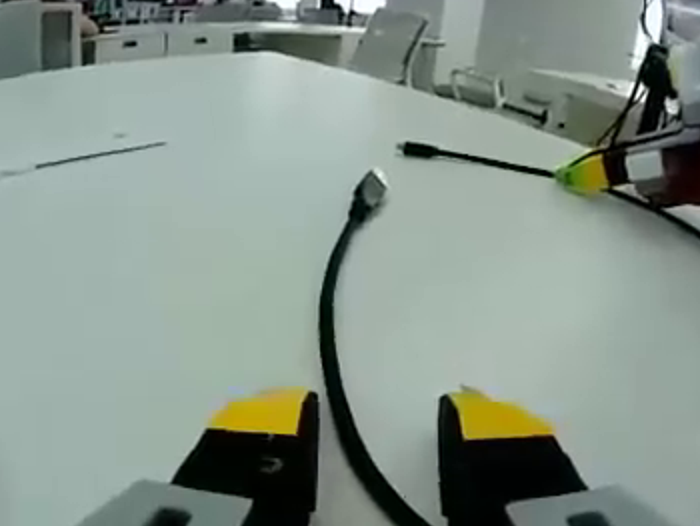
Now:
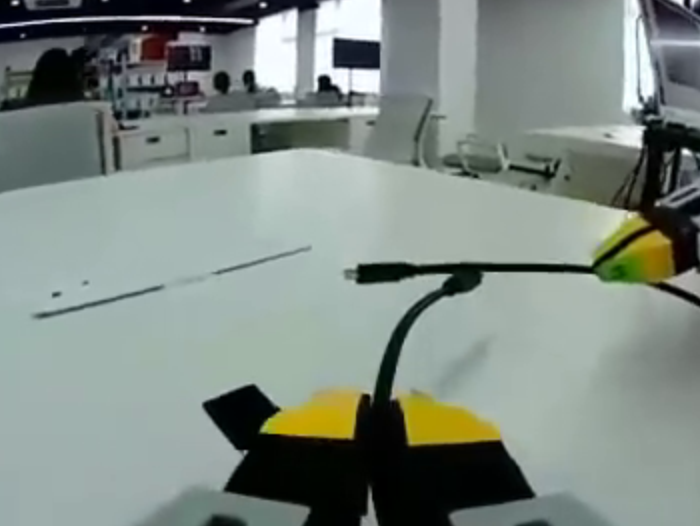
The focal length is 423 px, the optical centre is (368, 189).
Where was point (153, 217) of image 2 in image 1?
[40, 108]
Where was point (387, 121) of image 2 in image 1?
[376, 39]
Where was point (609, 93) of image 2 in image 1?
[621, 47]
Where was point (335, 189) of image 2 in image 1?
[255, 86]
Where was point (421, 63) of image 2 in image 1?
out of view
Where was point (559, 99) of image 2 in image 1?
[567, 45]
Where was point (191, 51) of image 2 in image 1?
out of view
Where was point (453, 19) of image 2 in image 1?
out of view
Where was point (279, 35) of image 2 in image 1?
out of view
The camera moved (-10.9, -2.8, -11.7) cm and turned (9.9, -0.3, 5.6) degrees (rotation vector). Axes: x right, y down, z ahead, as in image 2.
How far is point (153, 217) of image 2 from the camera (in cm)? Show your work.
In image 1: (40, 108)
Lens distortion: too large to triangulate
Estimated depth ≈ 51.9 cm
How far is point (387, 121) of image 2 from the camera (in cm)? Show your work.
In image 1: (376, 39)
Lens distortion: small
Corrected for the turn = (376, 39) rotated by (-9.9, 0.3, -5.6) degrees = (367, 117)
Disparity in x = 367 − 387 = -20 px
Pixels from centre = 367 − 368 = -1 px
Depth = (focal length × move right − pixels from centre × move ahead) ÷ disparity = (423 × (-10.9) − (-1) × (-11.7)) ÷ (-20) = (-4610.7 − 11.7) ÷ (-20) = -4622.4 ÷ (-20) = 231.1 cm
